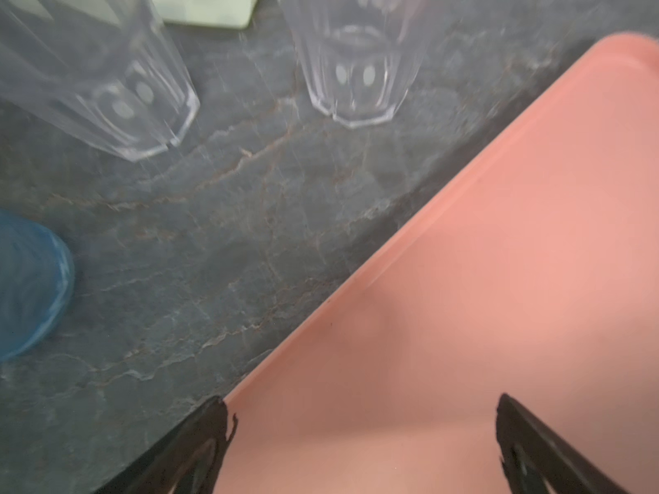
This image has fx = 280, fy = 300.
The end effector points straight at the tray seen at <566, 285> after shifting 11.3 centimeters to the right and 0.4 centimeters up.
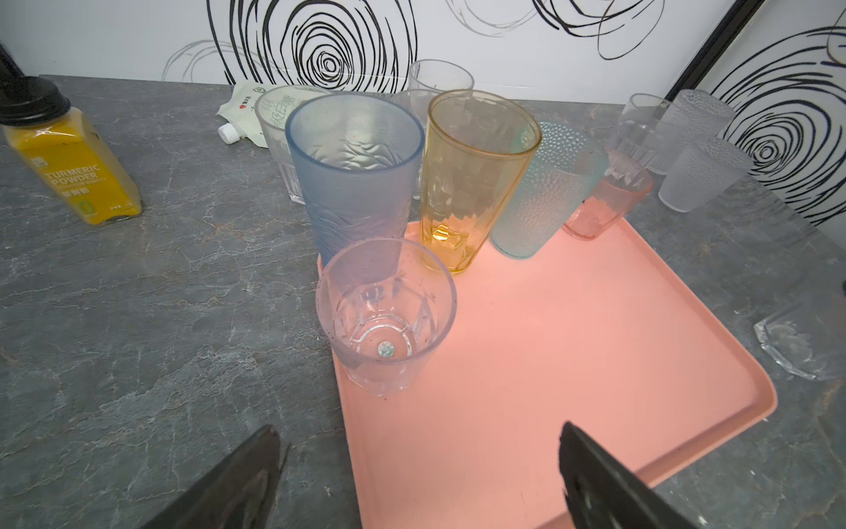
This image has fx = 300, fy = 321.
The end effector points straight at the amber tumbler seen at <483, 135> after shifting 5.6 centimeters to the right and 7.0 centimeters up.
